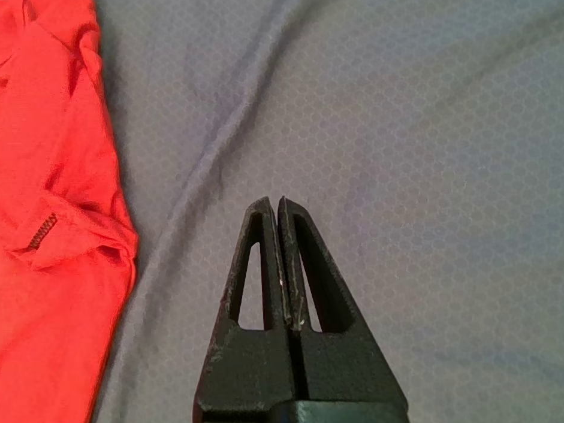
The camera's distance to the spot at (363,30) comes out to 27.4 centimeters.
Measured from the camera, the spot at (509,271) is 24.8 centimeters away.
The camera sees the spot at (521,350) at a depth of 24.2 centimeters.
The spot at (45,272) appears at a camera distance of 28.4 centimeters.
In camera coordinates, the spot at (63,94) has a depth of 28.0 centimeters.
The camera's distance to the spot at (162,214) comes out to 28.0 centimeters.
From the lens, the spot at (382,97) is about 26.9 centimeters away.
